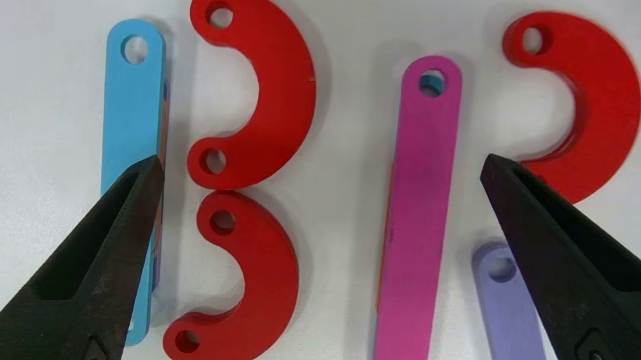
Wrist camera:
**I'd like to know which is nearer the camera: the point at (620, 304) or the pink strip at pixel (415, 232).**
The point at (620, 304).

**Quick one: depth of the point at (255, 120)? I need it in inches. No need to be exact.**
The camera is 6 in from the point at (255, 120).

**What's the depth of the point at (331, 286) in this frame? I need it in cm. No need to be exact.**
About 16 cm from the camera.

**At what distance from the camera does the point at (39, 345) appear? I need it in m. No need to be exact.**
0.06 m.

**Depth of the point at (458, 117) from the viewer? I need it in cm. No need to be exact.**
14 cm, roughly.

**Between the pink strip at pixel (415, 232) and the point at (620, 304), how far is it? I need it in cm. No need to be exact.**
Close to 8 cm.

